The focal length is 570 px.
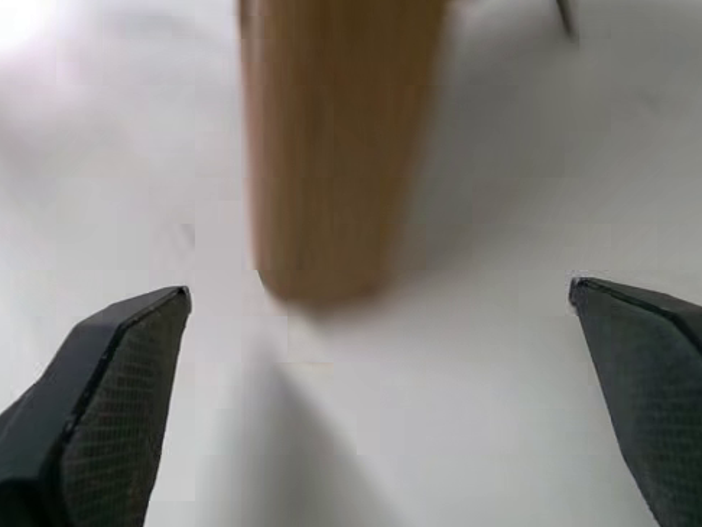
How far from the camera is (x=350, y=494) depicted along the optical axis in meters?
0.110

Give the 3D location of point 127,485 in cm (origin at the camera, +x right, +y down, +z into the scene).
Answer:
(-2.8, 2.8, 7.1)

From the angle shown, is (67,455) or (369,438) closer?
(67,455)

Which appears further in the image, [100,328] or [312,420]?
[312,420]

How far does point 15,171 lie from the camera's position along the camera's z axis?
8.45 inches

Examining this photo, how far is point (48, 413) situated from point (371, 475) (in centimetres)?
6.8

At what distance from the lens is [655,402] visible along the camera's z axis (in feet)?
0.262

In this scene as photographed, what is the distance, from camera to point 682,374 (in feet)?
0.240

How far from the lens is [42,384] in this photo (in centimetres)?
6.5

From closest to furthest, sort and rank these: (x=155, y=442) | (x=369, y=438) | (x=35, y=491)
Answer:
(x=35, y=491)
(x=155, y=442)
(x=369, y=438)

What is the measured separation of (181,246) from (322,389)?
6.4cm

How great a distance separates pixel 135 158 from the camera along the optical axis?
194 mm

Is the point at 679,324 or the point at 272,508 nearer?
the point at 679,324

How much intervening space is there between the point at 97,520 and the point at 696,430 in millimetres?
71

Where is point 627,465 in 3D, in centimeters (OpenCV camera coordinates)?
(4.2, 3.0, 8.8)

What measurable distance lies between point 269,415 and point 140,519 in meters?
0.049

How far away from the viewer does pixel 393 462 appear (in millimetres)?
113

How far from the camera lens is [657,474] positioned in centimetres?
8.0

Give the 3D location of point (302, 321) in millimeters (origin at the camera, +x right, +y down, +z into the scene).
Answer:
(-12, 14, 136)

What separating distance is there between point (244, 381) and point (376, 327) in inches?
1.28

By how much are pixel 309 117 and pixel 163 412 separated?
0.055 meters

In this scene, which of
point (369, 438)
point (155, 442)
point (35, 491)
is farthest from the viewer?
point (369, 438)

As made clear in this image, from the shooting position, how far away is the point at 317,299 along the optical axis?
13.4 centimetres
